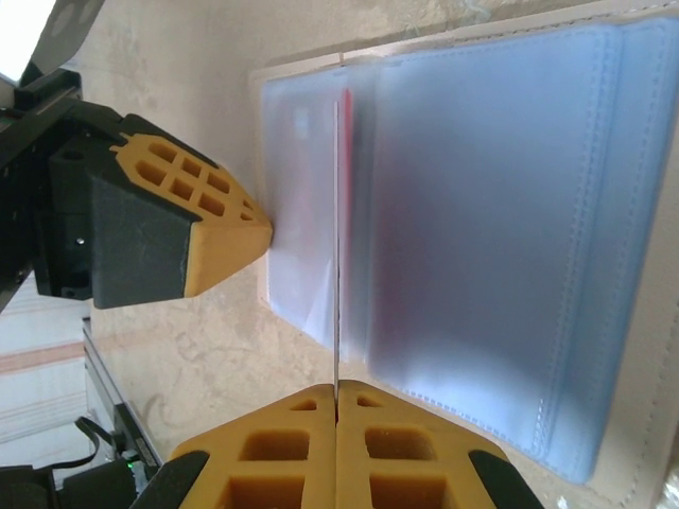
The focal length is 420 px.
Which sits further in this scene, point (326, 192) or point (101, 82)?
point (101, 82)

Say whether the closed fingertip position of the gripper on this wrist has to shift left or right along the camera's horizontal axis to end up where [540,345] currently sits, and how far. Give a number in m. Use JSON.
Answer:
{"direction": "right", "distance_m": 0.050}

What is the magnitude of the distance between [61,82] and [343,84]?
0.116 m

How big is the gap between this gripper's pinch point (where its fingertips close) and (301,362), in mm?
93

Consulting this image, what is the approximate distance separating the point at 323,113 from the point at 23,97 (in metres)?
0.106

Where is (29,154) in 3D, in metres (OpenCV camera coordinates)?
(-0.091, -0.029, 0.122)

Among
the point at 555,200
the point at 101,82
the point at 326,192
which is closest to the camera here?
the point at 555,200

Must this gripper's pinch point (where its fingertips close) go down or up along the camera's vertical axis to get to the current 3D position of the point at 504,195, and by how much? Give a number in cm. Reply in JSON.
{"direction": "up", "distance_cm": 4.8}

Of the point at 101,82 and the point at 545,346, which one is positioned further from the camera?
the point at 101,82

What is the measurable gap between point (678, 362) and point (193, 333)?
10.19 inches

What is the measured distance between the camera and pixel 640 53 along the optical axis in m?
0.082

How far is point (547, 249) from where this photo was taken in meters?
0.099

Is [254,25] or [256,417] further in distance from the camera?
[254,25]

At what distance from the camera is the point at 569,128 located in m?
0.093

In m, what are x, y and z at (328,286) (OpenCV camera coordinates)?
(-0.003, 0.013, 0.152)

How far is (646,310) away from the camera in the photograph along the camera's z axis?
0.085 meters

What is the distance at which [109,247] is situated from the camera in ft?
0.466

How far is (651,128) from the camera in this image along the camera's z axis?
0.268 feet

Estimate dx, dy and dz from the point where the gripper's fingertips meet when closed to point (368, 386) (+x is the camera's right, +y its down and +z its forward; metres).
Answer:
(0.006, -0.005, -0.005)

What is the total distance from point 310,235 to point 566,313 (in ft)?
0.305

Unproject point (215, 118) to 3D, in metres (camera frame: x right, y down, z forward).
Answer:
(-0.066, -0.073, 0.226)

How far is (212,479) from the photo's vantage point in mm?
57

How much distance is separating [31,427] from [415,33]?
0.753 meters

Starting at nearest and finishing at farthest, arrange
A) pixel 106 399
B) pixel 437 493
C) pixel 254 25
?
pixel 437 493
pixel 254 25
pixel 106 399

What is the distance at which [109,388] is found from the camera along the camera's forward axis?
1.691 feet

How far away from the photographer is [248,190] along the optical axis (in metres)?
0.206
